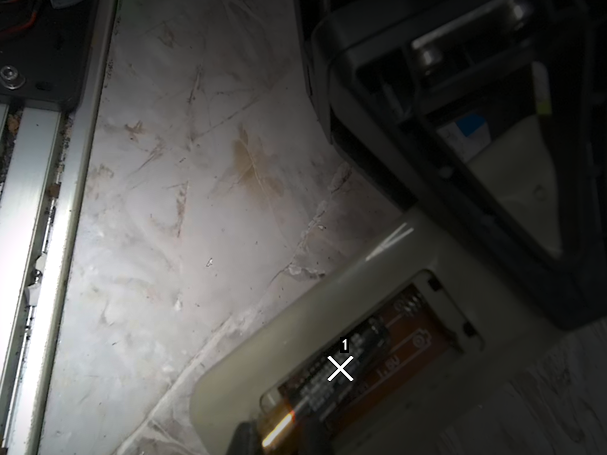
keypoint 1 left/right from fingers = right by 1.7 centimetres
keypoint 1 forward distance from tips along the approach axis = 1.4 centimetres
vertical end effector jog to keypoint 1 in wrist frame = up by 0.8 centimetres
